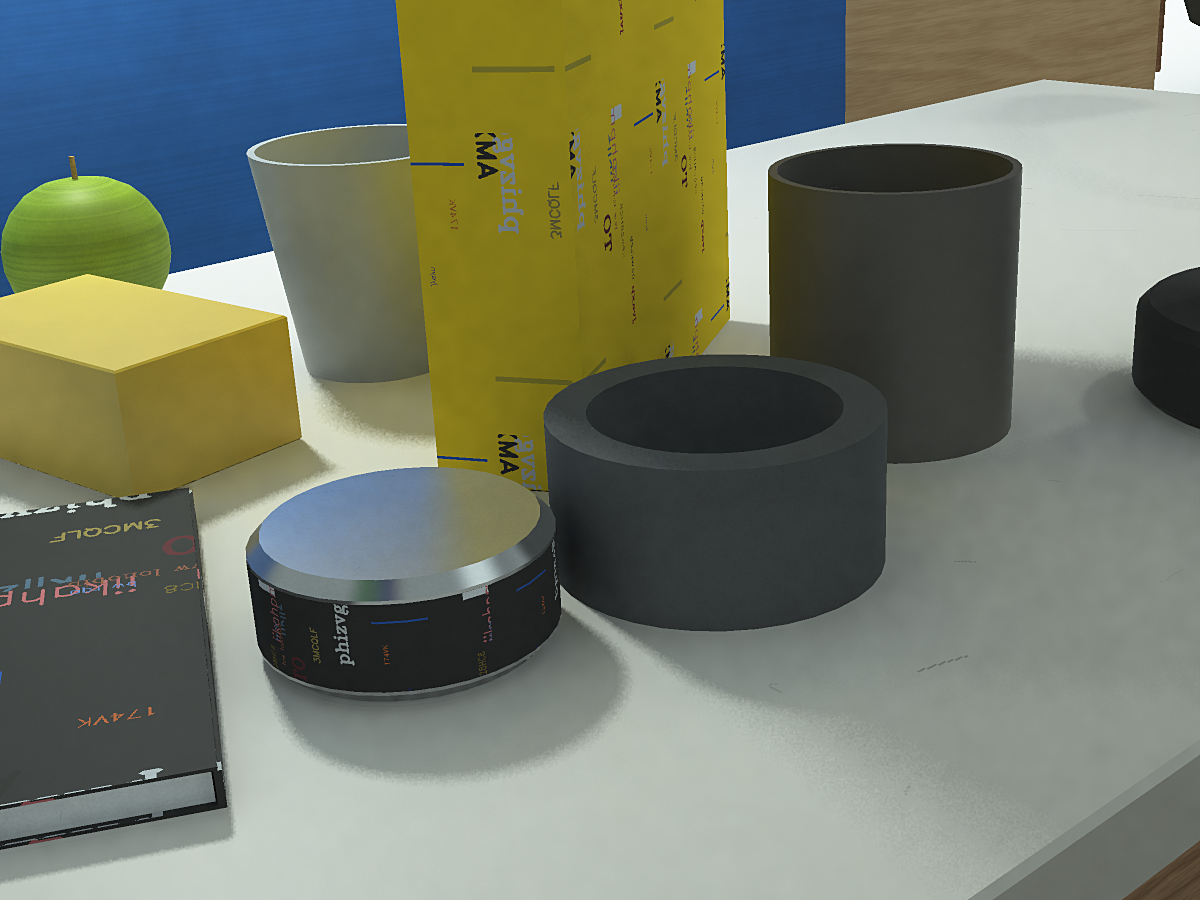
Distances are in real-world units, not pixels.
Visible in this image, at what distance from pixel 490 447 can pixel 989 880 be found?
258 mm

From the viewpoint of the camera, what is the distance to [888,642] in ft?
1.445

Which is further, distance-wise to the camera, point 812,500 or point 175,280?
point 175,280

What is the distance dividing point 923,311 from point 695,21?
0.563ft

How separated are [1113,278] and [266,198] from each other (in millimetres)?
391

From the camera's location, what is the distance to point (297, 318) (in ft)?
2.210

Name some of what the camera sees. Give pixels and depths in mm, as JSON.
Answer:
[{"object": "cup", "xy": [347, 248], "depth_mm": 642}]

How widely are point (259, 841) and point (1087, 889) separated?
0.611ft

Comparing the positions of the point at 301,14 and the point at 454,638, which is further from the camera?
the point at 301,14

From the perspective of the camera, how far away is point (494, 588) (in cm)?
41.8

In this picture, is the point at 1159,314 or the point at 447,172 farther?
the point at 1159,314

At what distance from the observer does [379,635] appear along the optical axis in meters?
0.412

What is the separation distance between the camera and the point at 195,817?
1.239 feet

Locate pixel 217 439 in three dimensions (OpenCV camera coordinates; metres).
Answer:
(-0.136, -0.004, 0.580)

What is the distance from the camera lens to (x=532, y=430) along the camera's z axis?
0.544m

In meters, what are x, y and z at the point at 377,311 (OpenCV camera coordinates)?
(-0.090, -0.056, 0.656)

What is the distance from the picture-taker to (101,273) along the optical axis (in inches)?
28.75

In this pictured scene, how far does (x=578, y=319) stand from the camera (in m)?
0.524
